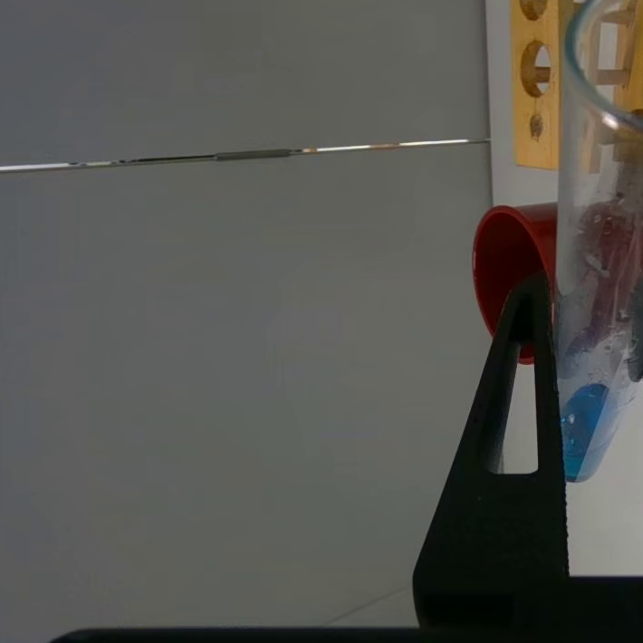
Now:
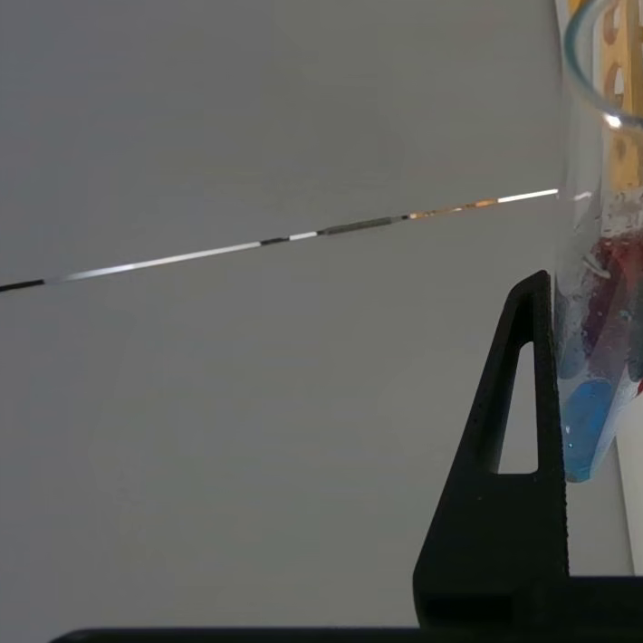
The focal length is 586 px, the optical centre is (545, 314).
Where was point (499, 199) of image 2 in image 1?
[400, 143]
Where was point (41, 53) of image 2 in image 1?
out of view
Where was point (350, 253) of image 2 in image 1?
[236, 182]
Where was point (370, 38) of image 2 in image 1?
out of view
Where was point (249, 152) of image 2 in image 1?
[120, 51]
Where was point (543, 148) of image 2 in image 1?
[456, 98]
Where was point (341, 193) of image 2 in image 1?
[231, 115]
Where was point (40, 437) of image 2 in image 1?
out of view
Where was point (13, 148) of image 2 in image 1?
out of view
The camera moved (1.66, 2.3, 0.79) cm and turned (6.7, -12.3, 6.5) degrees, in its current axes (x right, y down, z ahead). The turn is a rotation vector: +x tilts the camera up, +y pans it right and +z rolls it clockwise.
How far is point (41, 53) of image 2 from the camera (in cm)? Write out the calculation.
Match in image 1: out of view, so can't triangulate
Depth ~ 33.7 cm
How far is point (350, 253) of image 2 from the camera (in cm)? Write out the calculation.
Match in image 1: (236, 182)
Lens distortion: small
With the camera's turn undone = (236, 182) rotated by (-6.7, 12.3, -6.5) degrees = (378, 286)
Disparity in y = 286 - 253 = 33 px
Pixels from centre = 286 - 314 = -28 px
Depth = (focal length * move down - pixels from centre * move ahead) / disparity = (586 * 2.3 - (-28) * 0.79) / 33 = (1347.8 - (-22.12)) / 33 = 1369.92 / 33 = 41.5 cm
